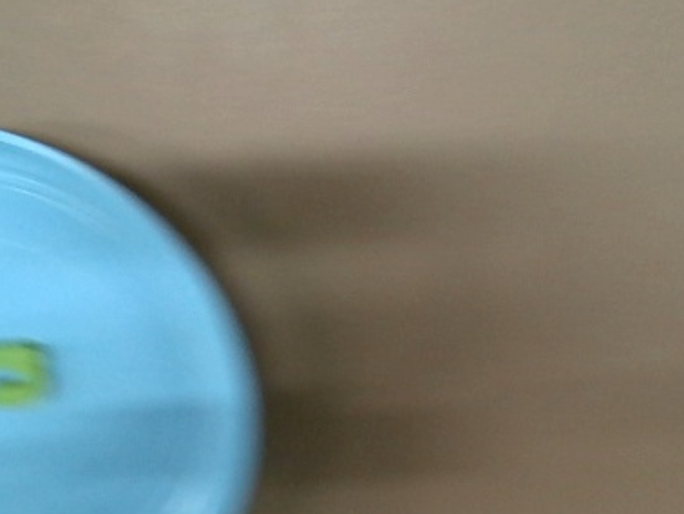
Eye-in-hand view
I want to know how far the olive-green arch letter at (9, 373) is from the camera.
24.1cm.
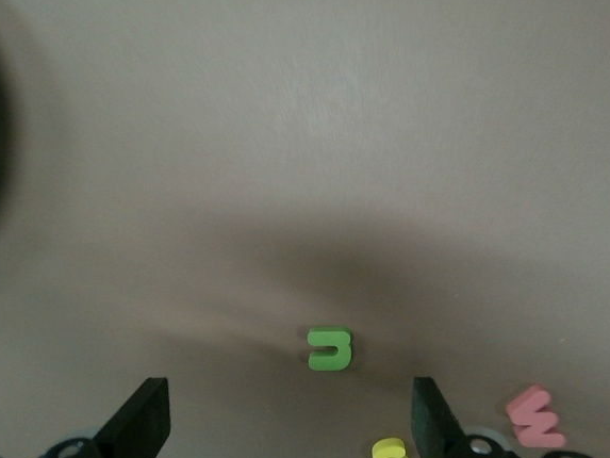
I want to know how far the point at (353, 189) is from the camera.
22.2cm.
